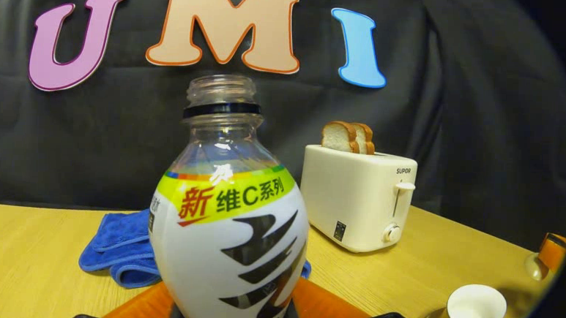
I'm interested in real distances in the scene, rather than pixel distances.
Distance (pixel [112, 117], pixel [183, 215]) - 18.7 inches
pixel [219, 159] camera range - 2.7 inches
nearer the camera, pixel [313, 270] or pixel [228, 237] - Pixel [228, 237]
pixel [171, 264]–pixel [219, 159] distance - 1.6 inches
closer: pixel [112, 117] or pixel [240, 145] - Pixel [240, 145]
pixel [183, 215] z distance from camera - 2.4 inches
